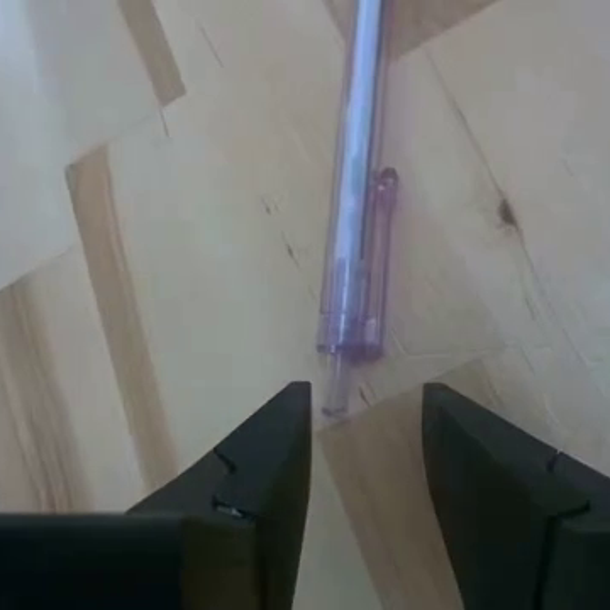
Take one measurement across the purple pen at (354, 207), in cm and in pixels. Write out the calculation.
Real size ≈ 1.3 cm
Endpoints: (334, 206), (392, 211)
Apparent size = √((392 − 334)² + (211 − 206)²) = 58 px
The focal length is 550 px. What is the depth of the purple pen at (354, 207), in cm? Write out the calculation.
Depth = focal length × real size / apparent size = 550 × 1.3 / 58 = 12.3 cm
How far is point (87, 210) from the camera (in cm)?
15.4
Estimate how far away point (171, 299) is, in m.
0.137
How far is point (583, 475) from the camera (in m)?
0.068
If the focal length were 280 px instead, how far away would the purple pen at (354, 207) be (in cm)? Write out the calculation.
Depth = focal length × real size / apparent size = 280 × 1.3 / 58 = 6.3 cm
